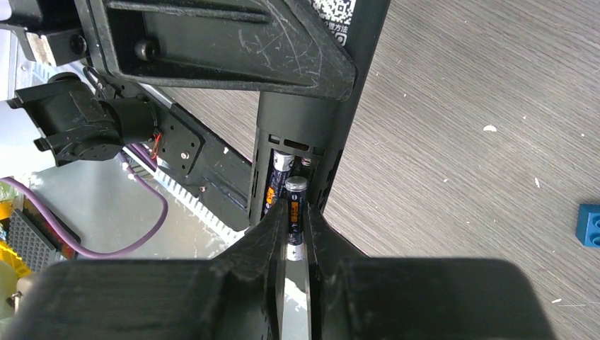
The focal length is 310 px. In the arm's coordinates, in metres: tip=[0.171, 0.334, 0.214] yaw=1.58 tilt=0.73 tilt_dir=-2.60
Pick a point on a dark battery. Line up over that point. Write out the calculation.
Dark battery: pixel (281, 159)
Going straight down, the gripper lands at: (376, 141)
Error right in the image ≈ -0.001 m
Error up in the image ≈ 0.025 m, after correcting for the viewing angle (in raw pixels, the point is below the landing spot)
Image right, in the arm's axes = (cos(yaw), sin(yaw)) = (cos(1.58), sin(1.58)) = (-0.009, 1.000)
Image up, in the arm's axes = (-sin(yaw), cos(yaw)) = (-1.000, -0.009)
Move = error right · image right + error up · image up = -0.001 · (-0.009, 1.000) + 0.025 · (-1.000, -0.009) = (-0.025, -0.001) m
Goal = tip + move = (0.171, 0.334) + (-0.025, -0.001) = (0.146, 0.333) m
Distance to move = √((-0.025)² + (-0.001)²) = 0.025 m
Lined up before moving (within 0.02 m)? 0.025 ≥ 0.02, so no
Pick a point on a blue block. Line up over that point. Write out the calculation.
Blue block: pixel (586, 208)
Going straight down, the gripper lands at: (376, 141)
Error right in the image ≈ 0.186 m
Error up in the image ≈ -0.044 m
Image right, in the arm's axes = (cos(yaw), sin(yaw)) = (cos(1.58), sin(1.58)) = (-0.009, 1.000)
Image up, in the arm's axes = (-sin(yaw), cos(yaw)) = (-1.000, -0.009)
Move = error right · image right + error up · image up = 0.186 · (-0.009, 1.000) + (-0.044) · (-1.000, -0.009) = (0.042, 0.186) m
Goal = tip + move = (0.171, 0.334) + (0.042, 0.186) = (0.213, 0.520) m
Distance to move = √(0.042² + 0.186²) = 0.191 m
Lined up before moving (within 0.02 m)? 0.191 ≥ 0.02, so no
